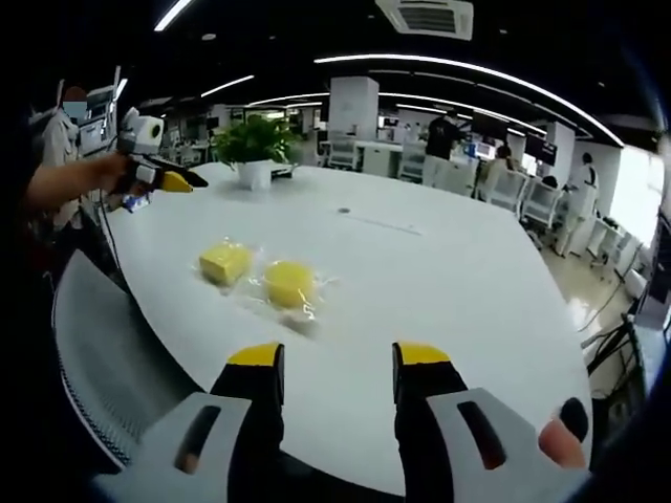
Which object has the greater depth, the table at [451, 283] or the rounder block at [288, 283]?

The table

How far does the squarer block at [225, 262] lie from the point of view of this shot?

14.4 inches

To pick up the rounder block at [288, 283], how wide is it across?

3.3 inches

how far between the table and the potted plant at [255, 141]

31.4 inches

